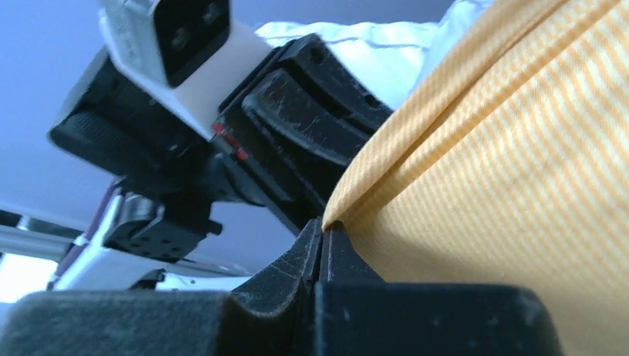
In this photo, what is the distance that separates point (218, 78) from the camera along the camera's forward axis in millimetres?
169

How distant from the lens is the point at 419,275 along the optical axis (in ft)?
0.448

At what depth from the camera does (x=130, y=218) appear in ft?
0.867

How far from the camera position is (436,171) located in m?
0.122

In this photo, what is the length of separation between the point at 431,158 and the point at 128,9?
11.4 centimetres

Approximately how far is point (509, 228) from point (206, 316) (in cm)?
10.4

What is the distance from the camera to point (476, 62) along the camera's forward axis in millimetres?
114

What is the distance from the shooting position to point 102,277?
0.335 m

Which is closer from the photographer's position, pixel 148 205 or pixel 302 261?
pixel 302 261

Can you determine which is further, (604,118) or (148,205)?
(148,205)

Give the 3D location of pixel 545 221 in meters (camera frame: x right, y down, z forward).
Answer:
(0.066, 0.013, 0.103)

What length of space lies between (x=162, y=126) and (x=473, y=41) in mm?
168

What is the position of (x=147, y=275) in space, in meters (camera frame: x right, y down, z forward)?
(-0.145, 0.085, 0.338)

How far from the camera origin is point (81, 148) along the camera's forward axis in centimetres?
20.5

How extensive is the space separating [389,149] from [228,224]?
67.0 centimetres

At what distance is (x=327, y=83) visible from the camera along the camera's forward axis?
0.174 metres

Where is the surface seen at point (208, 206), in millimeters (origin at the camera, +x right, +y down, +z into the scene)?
(-77, 21, 284)

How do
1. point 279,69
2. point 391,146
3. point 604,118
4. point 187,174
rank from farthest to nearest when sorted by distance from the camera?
point 187,174 → point 279,69 → point 391,146 → point 604,118

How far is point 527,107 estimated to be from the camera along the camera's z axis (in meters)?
0.103

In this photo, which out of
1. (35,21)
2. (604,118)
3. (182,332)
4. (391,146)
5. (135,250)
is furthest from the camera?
(35,21)

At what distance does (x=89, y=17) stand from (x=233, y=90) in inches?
19.66

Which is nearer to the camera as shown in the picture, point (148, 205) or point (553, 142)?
point (553, 142)

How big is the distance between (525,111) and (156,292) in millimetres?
105
